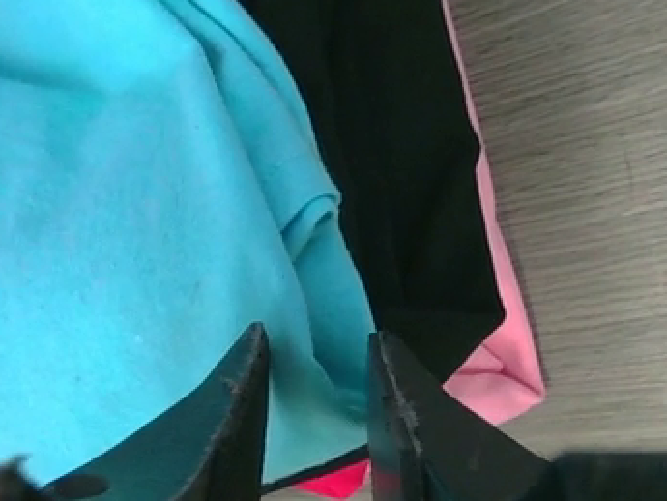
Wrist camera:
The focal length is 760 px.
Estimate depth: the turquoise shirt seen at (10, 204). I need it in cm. 18.1
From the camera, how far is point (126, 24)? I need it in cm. 17.9
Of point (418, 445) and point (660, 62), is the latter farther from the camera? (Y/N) Y
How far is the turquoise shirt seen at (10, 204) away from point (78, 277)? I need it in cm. 2.9
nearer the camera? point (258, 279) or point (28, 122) point (258, 279)
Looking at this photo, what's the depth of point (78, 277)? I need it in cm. 16.9
